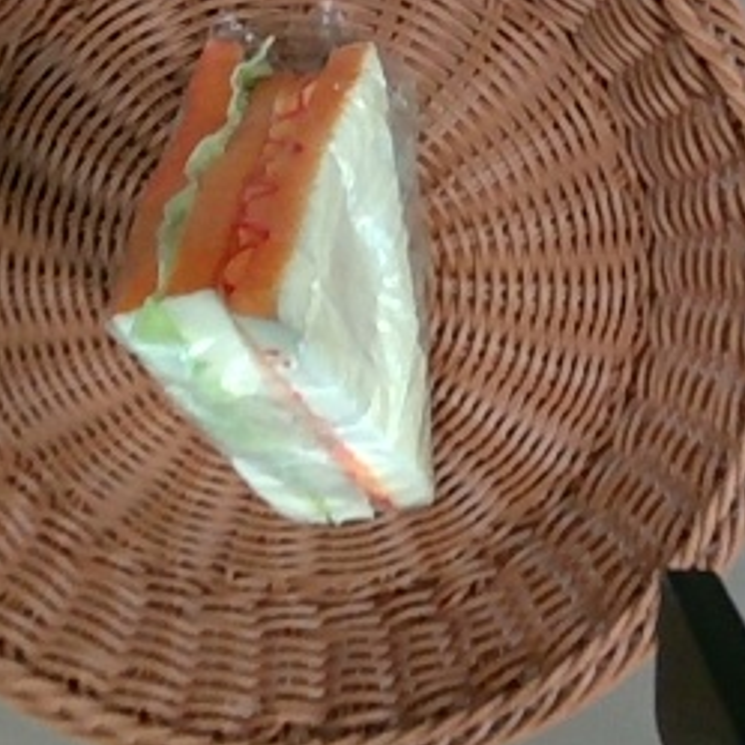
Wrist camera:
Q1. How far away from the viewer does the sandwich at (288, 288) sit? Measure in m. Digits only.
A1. 0.239

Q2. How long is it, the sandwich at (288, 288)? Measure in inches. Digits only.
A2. 5.5

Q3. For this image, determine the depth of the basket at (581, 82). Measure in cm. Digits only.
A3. 35.0

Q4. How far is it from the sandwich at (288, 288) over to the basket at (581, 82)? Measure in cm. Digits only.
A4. 14.6

